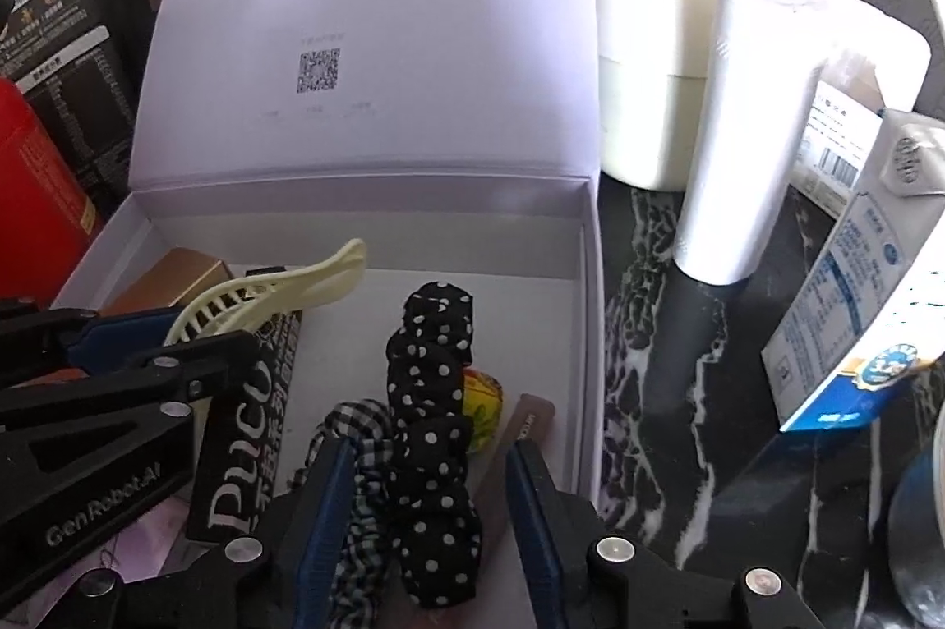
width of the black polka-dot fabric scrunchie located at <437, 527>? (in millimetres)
About 20 mm across.
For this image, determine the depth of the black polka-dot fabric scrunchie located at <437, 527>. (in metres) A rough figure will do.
It's 0.13 m away.
